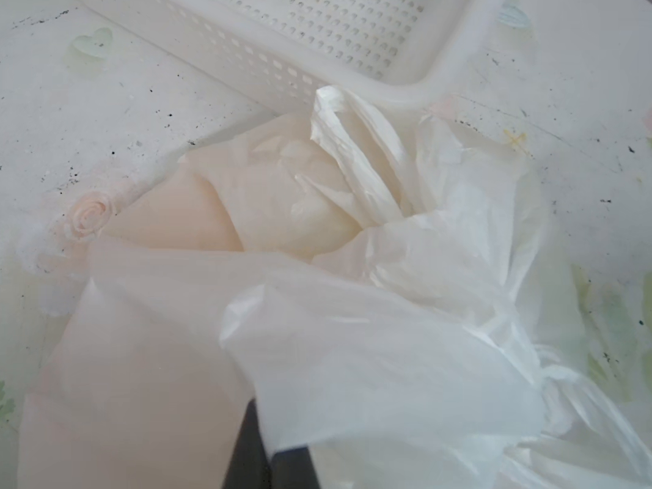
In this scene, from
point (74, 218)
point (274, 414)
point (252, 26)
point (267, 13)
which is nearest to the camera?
point (274, 414)

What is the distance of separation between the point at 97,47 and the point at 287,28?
166 mm

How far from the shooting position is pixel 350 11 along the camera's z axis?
0.36 meters

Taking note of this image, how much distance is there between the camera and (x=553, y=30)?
40.6 cm

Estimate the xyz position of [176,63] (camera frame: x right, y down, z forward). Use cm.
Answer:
(-12.7, -14.4, 32.1)

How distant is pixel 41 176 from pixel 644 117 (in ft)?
1.61

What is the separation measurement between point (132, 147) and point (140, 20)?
0.306 ft

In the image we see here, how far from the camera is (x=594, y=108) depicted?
0.38m

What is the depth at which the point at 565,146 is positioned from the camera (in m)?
0.36

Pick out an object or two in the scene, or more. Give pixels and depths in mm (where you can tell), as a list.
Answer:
- white perforated basket (272,44): 204 mm
- film (183,222)

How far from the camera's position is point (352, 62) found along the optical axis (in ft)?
1.12

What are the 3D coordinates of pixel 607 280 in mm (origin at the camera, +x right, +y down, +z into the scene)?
(190, 20, 317)

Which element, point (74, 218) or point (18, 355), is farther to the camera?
point (74, 218)

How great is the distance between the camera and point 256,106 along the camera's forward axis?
12.56 inches

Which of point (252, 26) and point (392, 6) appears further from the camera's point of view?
point (392, 6)

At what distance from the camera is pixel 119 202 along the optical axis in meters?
0.27

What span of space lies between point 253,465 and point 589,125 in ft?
1.30

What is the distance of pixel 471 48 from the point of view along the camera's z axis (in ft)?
0.75
